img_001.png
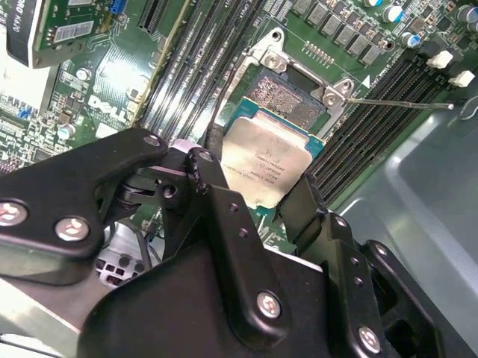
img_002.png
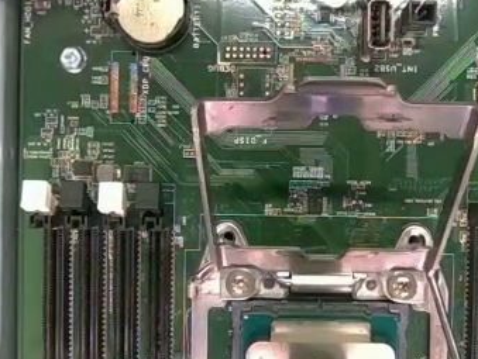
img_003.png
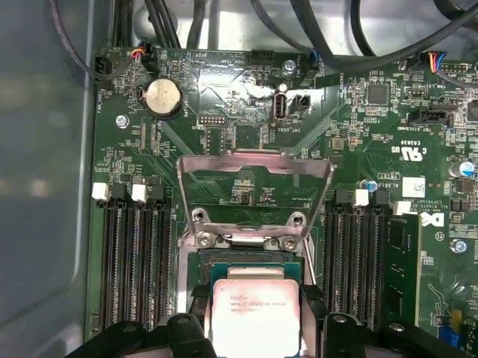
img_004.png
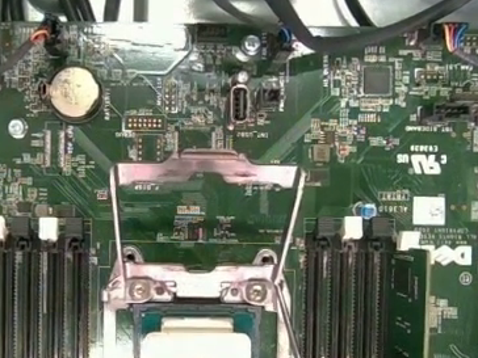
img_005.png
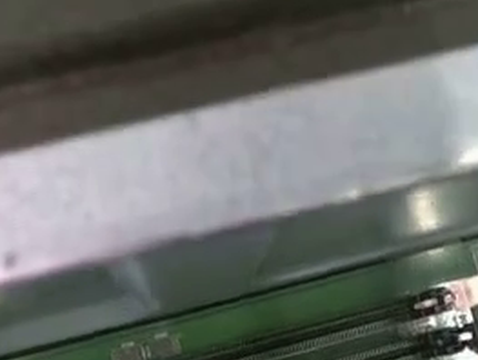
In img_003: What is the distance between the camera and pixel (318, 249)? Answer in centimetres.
Roughly 16.9 cm.
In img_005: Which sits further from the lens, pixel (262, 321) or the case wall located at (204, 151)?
Pixel (262, 321), it's more distant.
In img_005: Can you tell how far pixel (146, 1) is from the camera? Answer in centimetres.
The camera is 3.9 cm from pixel (146, 1).
